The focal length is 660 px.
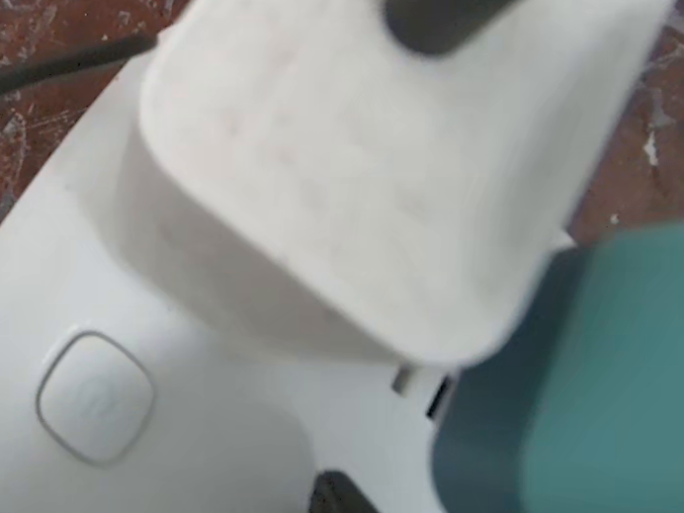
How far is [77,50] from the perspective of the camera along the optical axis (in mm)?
128

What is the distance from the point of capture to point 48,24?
12.6 centimetres

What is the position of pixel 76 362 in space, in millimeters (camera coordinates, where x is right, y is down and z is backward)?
(-38, 15, -95)

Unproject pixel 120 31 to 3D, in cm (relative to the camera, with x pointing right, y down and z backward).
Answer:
(-4.5, -4.4, -13.2)

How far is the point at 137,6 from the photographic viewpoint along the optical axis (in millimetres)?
135

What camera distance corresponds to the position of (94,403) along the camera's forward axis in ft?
0.312

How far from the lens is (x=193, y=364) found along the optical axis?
0.102m

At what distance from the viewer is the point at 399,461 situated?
11.5cm

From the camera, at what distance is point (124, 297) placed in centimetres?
9.9

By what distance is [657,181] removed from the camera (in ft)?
0.602

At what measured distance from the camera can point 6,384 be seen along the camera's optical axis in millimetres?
91

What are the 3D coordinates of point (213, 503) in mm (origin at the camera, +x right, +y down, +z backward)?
(-19, 33, -101)
